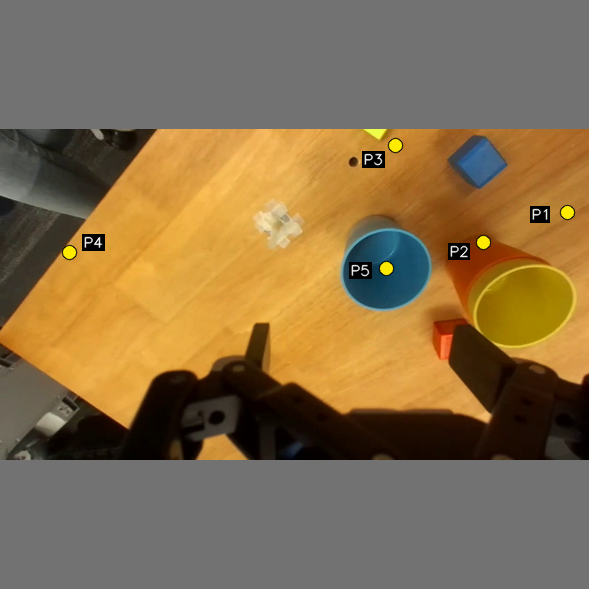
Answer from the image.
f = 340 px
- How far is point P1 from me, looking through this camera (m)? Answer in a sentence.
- Point P1 sits 0.337 m from the camera.
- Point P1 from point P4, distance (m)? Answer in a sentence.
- The real-world distance between point P1 and point P4 is approximately 0.552 m.
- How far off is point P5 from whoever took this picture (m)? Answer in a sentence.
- Point P5 has a depth from the camera of 0.362 m.
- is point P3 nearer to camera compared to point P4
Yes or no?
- yes
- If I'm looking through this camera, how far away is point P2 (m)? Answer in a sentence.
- From where the picture was taken, point P2 is about 0.333 m away.
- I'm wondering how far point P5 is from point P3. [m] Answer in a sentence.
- A straight line from point P3 to point P5 would be 0.121 m long.
